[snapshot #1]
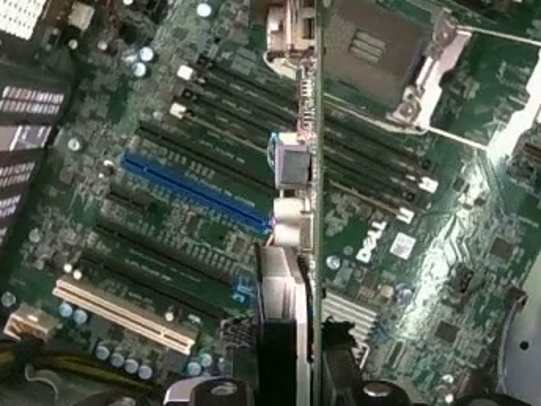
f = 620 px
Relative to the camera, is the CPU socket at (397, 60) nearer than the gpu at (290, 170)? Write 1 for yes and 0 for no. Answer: 0
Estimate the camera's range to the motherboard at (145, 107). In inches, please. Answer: ~13.9 in
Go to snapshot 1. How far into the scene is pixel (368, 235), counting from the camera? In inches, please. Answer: ~14.3 in
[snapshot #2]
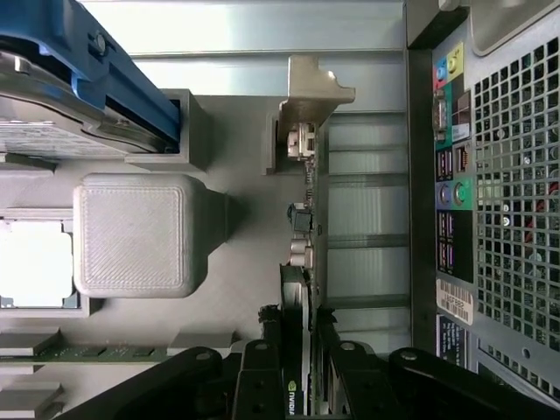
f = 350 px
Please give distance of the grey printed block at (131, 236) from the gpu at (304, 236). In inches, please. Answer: ~3.6 in
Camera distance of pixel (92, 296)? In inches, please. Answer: ~3.1 in
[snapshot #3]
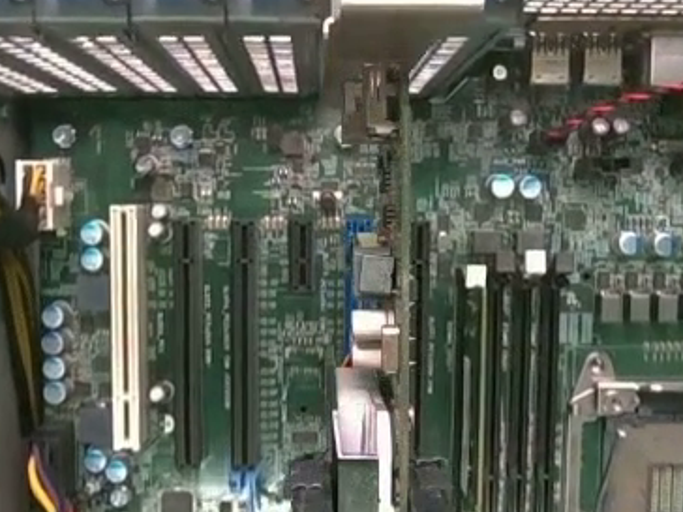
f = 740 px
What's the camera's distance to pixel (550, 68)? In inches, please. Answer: ~9.8 in
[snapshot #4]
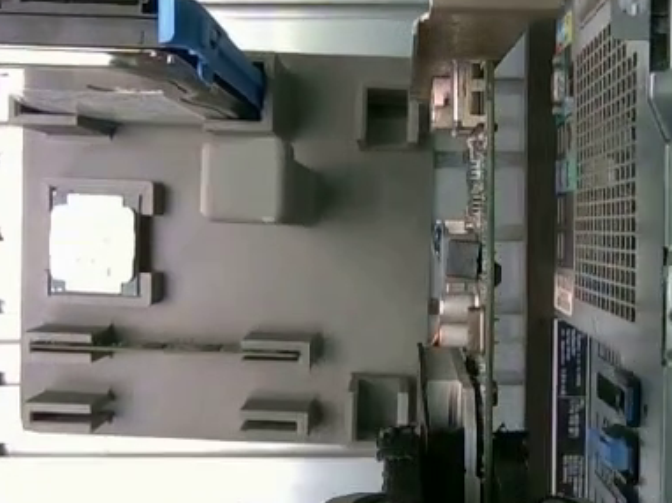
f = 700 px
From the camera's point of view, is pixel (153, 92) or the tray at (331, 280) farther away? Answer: The tray at (331, 280)
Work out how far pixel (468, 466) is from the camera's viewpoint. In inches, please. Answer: ~5.4 in
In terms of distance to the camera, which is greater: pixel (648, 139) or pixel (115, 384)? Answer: Pixel (115, 384)
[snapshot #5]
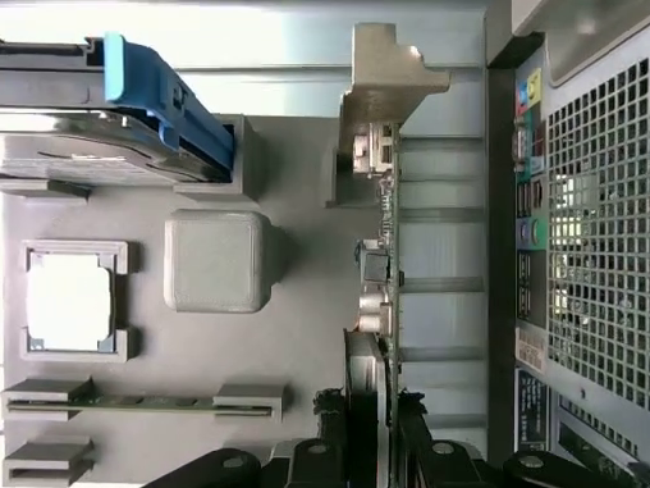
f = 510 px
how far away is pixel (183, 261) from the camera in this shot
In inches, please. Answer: ~5.5 in
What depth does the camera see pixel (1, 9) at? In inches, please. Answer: ~11.5 in
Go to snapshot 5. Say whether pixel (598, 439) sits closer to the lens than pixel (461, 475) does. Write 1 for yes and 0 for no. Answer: 0
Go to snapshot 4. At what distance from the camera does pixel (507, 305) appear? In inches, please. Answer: ~14.4 in
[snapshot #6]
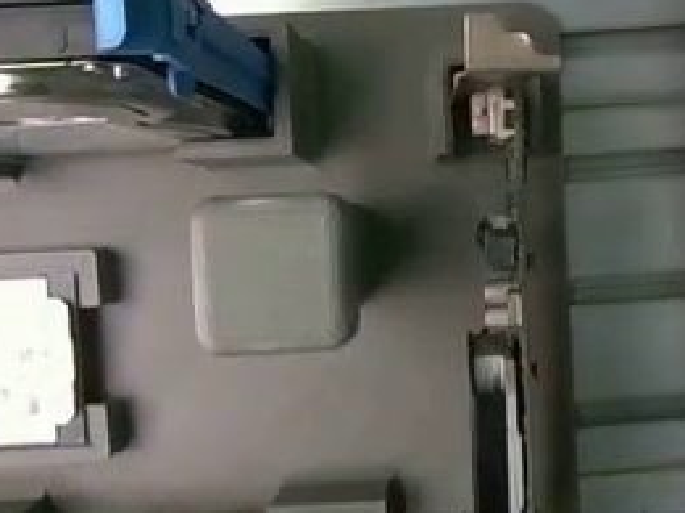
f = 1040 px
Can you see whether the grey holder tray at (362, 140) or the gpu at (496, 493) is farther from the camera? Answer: The grey holder tray
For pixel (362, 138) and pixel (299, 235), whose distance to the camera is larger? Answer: Pixel (362, 138)
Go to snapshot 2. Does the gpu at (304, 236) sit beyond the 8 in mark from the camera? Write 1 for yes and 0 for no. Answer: 0
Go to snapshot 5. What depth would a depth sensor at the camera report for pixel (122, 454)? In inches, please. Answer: ~11.0 in
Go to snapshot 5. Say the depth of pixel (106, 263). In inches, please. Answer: ~10.6 in
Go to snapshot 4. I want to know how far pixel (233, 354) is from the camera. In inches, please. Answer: ~14.0 in
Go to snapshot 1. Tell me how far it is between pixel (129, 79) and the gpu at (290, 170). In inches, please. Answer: ~8.9 in
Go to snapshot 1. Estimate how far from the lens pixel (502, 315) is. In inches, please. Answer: ~14.6 in
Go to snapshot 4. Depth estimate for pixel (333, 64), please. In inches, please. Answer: ~14.5 in
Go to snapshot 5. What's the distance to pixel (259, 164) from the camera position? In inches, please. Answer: ~10.8 in
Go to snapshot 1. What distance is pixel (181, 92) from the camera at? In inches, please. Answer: ~13.1 in
